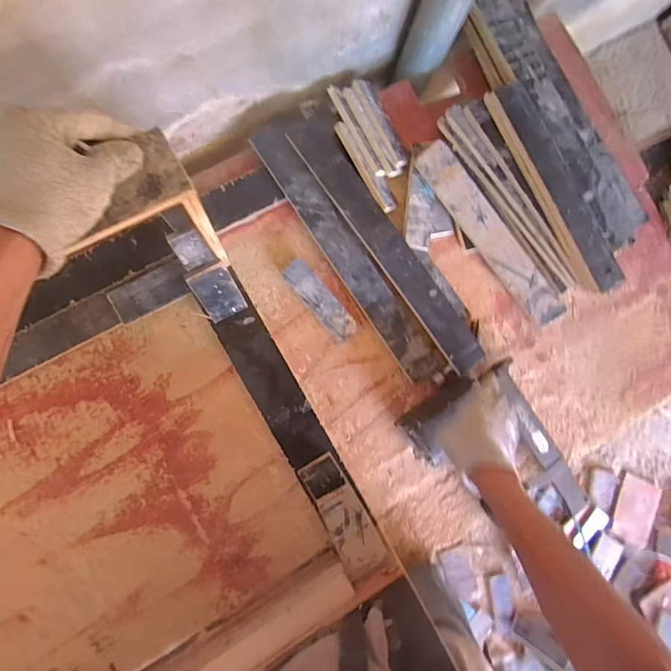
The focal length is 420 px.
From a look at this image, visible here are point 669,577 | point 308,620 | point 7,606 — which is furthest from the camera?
point 669,577

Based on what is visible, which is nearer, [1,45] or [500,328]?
[1,45]

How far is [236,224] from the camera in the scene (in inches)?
28.76

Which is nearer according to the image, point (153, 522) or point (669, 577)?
point (153, 522)

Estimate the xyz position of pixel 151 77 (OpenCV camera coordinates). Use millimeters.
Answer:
(-239, -337, 520)

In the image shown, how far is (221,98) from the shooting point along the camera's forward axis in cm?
64.0

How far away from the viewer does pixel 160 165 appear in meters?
0.335

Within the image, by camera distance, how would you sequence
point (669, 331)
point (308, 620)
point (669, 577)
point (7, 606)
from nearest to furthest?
point (308, 620)
point (7, 606)
point (669, 331)
point (669, 577)

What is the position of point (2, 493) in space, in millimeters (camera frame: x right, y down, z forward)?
(-534, 250, 687)

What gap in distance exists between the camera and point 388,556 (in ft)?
2.045

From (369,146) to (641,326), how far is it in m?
0.633

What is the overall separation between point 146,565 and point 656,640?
26.95 inches

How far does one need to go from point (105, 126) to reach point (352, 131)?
50.1cm

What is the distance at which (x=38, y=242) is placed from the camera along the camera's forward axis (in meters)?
0.262

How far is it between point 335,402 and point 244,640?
0.351m

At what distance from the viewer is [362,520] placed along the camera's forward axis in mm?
667

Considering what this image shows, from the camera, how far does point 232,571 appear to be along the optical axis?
730 mm

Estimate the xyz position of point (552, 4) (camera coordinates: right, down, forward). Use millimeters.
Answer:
(498, -762, 916)

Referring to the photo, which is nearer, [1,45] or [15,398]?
[1,45]

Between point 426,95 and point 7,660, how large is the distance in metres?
1.178

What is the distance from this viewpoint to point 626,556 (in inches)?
59.60

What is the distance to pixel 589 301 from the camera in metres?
0.809

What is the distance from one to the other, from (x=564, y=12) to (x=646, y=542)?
66.41 inches
